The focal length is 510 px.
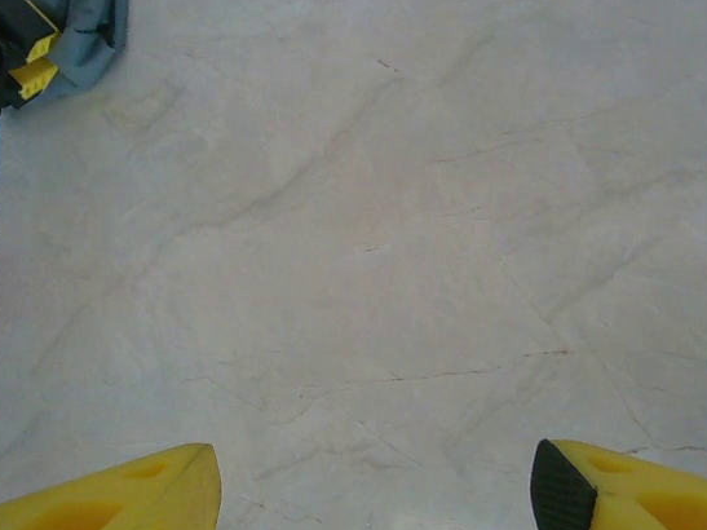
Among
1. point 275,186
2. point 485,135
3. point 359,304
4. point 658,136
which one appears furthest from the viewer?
point 275,186

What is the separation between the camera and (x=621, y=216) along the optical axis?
23.8 centimetres

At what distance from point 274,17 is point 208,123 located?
9.3cm

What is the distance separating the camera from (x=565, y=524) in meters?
0.08

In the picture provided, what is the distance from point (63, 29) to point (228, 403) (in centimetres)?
35.9

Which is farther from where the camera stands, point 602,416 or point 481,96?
point 481,96

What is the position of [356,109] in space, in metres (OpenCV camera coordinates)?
(0.002, -0.099, 0.324)

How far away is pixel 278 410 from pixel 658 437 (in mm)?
228

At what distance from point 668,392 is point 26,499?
0.799 ft

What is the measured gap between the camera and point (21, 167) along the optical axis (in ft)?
1.84

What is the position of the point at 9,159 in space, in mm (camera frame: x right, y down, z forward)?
(-385, -118, 578)

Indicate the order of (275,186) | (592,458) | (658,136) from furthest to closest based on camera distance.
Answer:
(275,186)
(658,136)
(592,458)

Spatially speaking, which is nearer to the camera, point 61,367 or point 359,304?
point 359,304

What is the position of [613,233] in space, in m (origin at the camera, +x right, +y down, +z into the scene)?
(0.125, -0.015, 0.239)

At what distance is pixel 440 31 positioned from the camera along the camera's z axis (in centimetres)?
29.5

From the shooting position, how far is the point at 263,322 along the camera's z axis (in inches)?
14.13

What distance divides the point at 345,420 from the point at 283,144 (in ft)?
0.63

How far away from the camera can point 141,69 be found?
17.70 inches

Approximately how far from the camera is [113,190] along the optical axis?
465mm

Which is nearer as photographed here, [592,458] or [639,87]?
[592,458]

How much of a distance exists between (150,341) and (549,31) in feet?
1.21

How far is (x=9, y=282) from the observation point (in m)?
0.57

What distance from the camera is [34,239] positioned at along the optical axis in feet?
1.77
